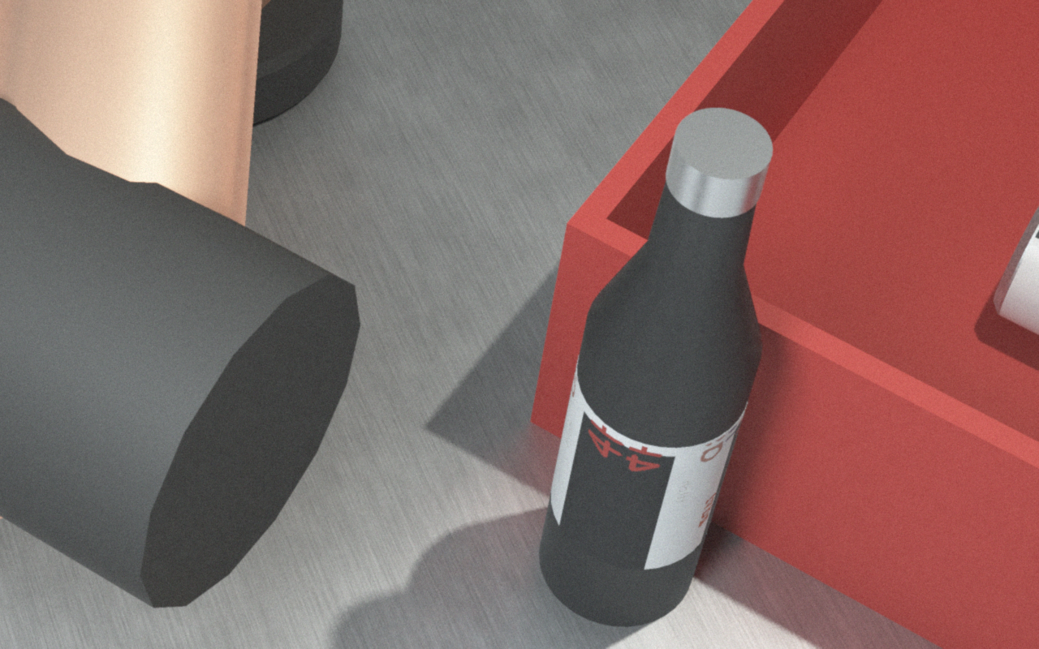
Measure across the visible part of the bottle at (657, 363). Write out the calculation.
Actual size ~ 5.8 cm
Edges: (582, 341), (750, 392)
Size in pixels = sqrt((750 - 582)**2 + (392 - 341)**2) = 176 px
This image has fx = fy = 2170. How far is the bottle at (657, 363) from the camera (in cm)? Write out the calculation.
Distance = focal length * actual size / size in pixels = 2170 * 5.8 / 176 = 71.5 cm
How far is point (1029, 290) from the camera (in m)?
0.887
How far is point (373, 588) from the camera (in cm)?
81.4
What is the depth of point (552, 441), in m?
0.866
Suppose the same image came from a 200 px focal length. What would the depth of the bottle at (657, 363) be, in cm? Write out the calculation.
Distance = focal length * actual size / size in pixels = 200 * 5.8 / 176 = 6.6 cm
